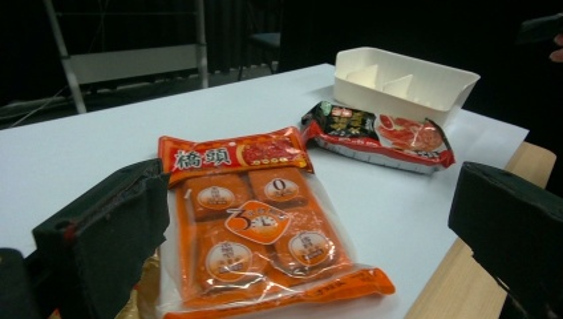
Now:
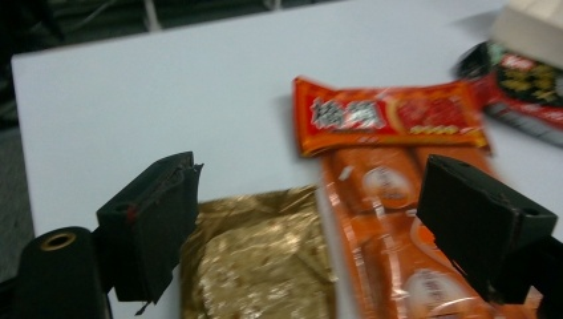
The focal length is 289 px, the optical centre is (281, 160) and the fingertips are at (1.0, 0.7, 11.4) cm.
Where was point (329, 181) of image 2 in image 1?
[179, 202]
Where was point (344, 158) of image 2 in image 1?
[188, 185]
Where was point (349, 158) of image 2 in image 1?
[191, 184]
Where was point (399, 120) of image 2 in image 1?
[244, 157]
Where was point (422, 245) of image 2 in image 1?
[233, 228]
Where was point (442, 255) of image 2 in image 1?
[244, 232]
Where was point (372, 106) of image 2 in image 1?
[224, 151]
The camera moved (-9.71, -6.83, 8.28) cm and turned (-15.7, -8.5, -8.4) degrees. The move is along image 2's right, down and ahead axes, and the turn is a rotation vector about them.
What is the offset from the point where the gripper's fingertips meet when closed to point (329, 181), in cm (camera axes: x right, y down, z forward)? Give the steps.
In image 1: (179, 202)
Lens distortion: small
With the camera's turn undone = (179, 202) rotated by (15.7, 8.5, 8.4) degrees = (226, 111)
Disparity in x = 226 - 329 = -103 px
Pixels from centre = 226 - 281 = -55 px
Depth = (focal length * move right - pixels from centre * move ahead) / disparity = (289 * (-9.71) - (-55) * 8.28) / (-103) = (-2806.19 - (-455.4)) / (-103) = -2350.79 / (-103) = 22.8 cm
Right of the camera = (x - centre x) * depth / focal length = (329 - 281) * 22.8 / 289 = 3.8 cm
Down from the camera = (y - centre y) * depth / focal length = (181 - 160) * 22.8 / 289 = 1.7 cm
From the fingertips = (right, down, depth) - fingertips = (3.8, 1.7, 22.8) - (1.0, 0.7, 11.4) = (2.8, 1.0, 11.4) cm
Is that point where the fingertips would close? no
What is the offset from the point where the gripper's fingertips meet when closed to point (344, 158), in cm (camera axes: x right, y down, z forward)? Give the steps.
In image 1: (188, 185)
Lens distortion: small
With the camera's turn undone = (188, 185) rotated by (15.7, 8.5, 8.4) degrees = (235, 95)
Disparity in x = 235 - 344 = -109 px
Pixels from centre = 235 - 281 = -46 px
Depth = (focal length * move right - pixels from centre * move ahead) / disparity = (289 * (-9.71) - (-46) * 8.28) / (-109) = (-2806.19 - (-380.88)) / (-109) = -2425.31 / (-109) = 22.3 cm
Right of the camera = (x - centre x) * depth / focal length = (344 - 281) * 22.3 / 289 = 4.9 cm
Down from the camera = (y - centre y) * depth / focal length = (158 - 160) * 22.3 / 289 = -0.2 cm
From the fingertips = (right, down, depth) - fingertips = (4.9, -0.2, 22.3) - (1.0, 0.7, 11.4) = (3.9, -0.9, 10.9) cm
Is that point where the fingertips would close? no
